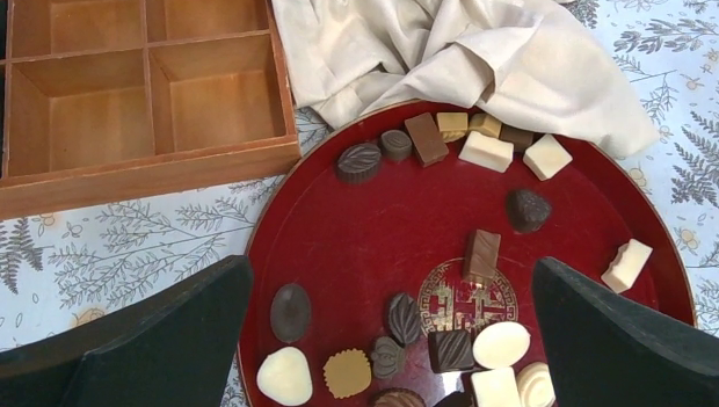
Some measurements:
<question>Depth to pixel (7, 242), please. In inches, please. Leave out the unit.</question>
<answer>13.5</answer>
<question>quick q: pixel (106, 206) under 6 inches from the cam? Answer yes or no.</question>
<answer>no</answer>
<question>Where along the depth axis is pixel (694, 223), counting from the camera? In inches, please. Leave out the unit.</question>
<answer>14.3</answer>
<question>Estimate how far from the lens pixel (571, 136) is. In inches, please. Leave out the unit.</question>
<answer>13.5</answer>
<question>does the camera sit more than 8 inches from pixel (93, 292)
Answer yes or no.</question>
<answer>yes</answer>
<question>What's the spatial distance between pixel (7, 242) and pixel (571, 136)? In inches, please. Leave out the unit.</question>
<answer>15.2</answer>
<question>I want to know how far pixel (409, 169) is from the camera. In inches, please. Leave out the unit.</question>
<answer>14.3</answer>
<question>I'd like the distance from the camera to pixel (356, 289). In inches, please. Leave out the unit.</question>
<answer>13.2</answer>
